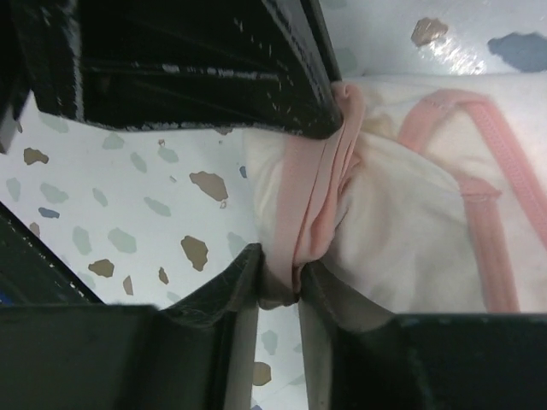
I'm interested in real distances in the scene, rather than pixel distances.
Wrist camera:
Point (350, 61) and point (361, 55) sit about 0.4 cm from each other.
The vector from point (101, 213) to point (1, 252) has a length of 9.6 cm.
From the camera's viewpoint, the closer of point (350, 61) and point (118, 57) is point (118, 57).
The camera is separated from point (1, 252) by 22.0 cm.
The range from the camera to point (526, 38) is 10.6 cm.
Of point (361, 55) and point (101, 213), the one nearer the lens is point (361, 55).
